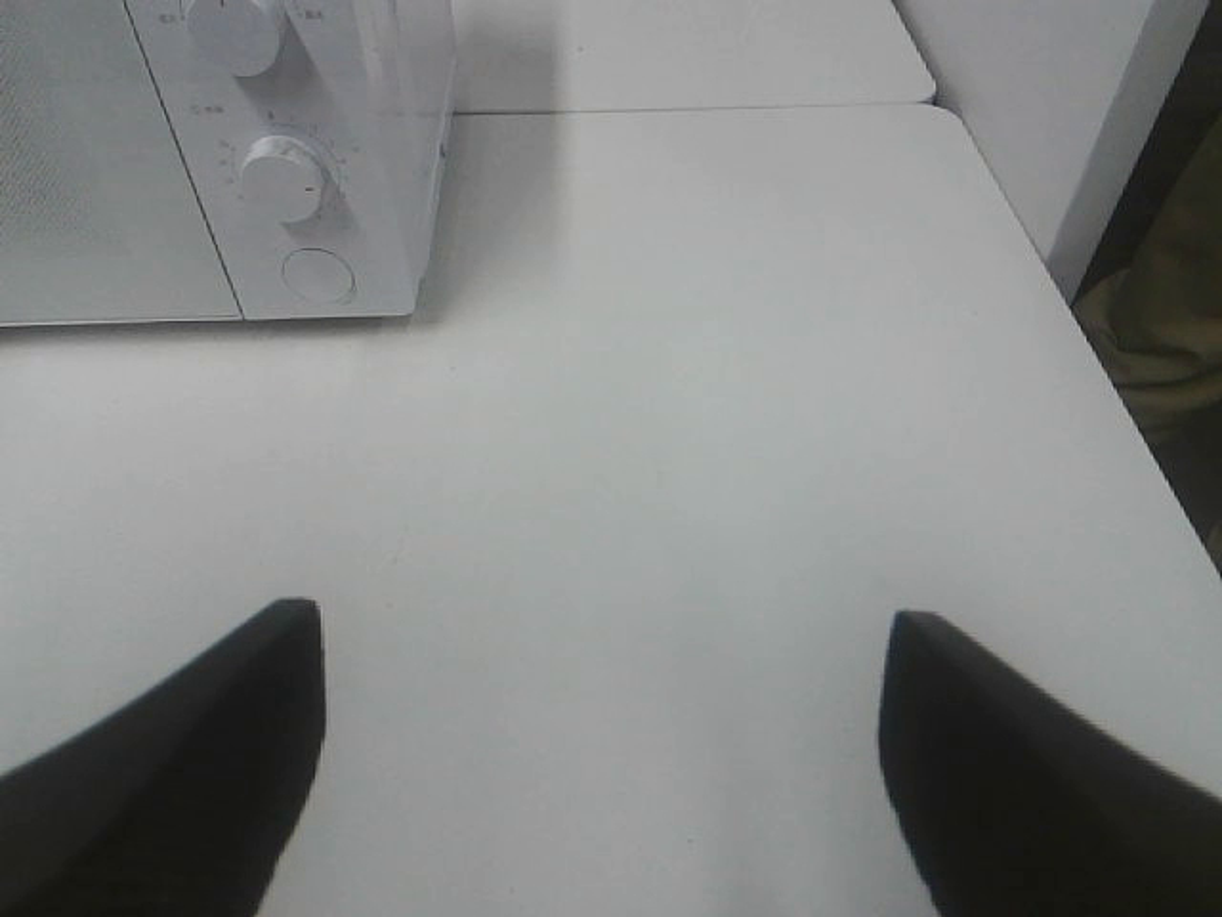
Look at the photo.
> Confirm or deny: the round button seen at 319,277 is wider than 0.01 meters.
yep
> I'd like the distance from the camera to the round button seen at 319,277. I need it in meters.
0.499 meters
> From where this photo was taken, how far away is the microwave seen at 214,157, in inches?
17.6 inches
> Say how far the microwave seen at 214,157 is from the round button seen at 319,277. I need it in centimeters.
7.8 centimeters
